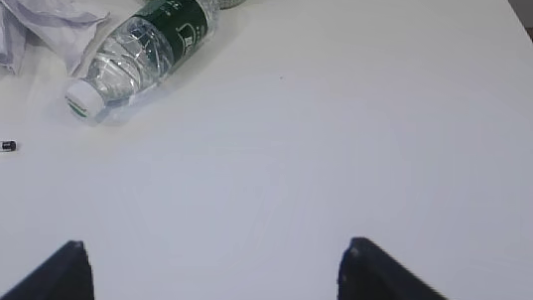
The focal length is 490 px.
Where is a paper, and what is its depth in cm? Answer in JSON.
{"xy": [4, 8], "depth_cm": 47.4}
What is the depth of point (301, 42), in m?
0.50
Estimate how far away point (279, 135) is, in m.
0.42
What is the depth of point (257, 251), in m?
0.36
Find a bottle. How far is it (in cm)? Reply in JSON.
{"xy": [157, 40], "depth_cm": 43.6}
